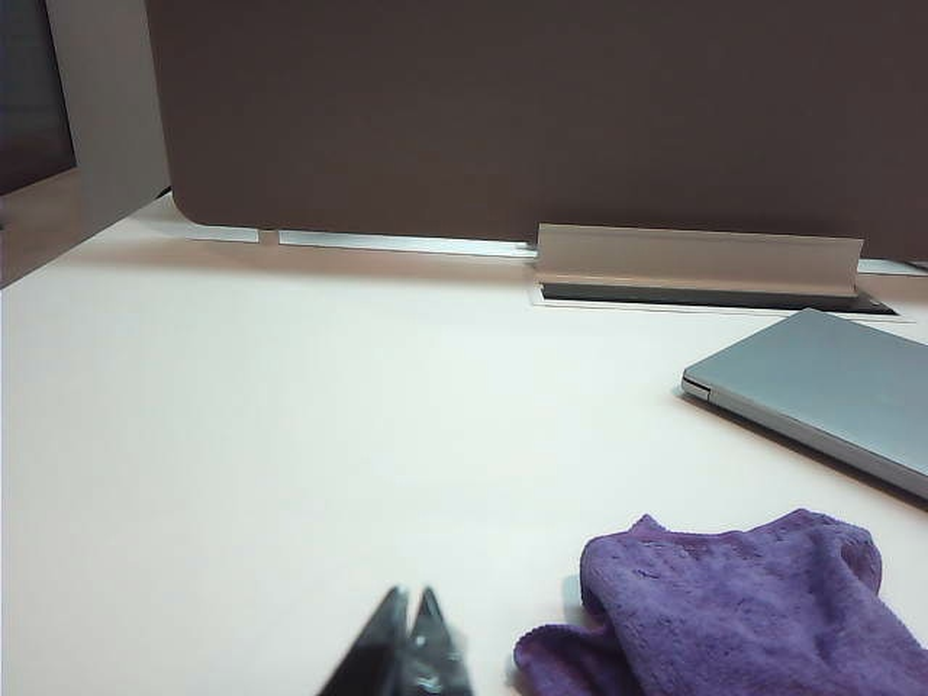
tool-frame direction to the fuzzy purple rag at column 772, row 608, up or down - Down.
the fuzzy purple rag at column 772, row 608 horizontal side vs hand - Right.
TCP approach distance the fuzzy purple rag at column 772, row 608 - 13.4 cm.
